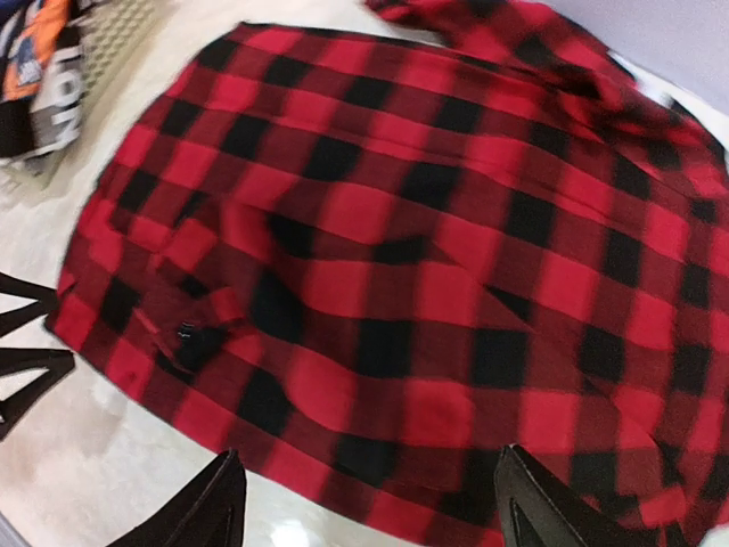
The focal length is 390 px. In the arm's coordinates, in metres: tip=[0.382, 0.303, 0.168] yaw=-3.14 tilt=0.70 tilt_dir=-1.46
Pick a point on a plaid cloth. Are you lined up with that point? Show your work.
Plaid cloth: at (370, 261)
Going straight down, the gripper lands at: (390, 419)
Gap right in the picture ~ -0.012 m
Gap up in the picture ~ 0.103 m
Picture right, in the arm's axes = (cos(yaw), sin(yaw)) = (cos(-3.14), sin(-3.14)) = (-1.000, -0.002)
Picture up, in the arm's axes = (-sin(yaw), cos(yaw)) = (0.002, -1.000)
Move = gap right * picture right + gap up * picture up = -0.012 * (-1.000, -0.002) + 0.103 * (0.002, -1.000) = (0.012, -0.103) m
Target = tip + move = (0.382, 0.303) + (0.012, -0.103) = (0.394, 0.200) m
Distance to move = sqrt(0.012**2 + (-0.103)**2) = 0.104 m
Lined up (within 0.02 m)? 0.104 >= 0.02, so no
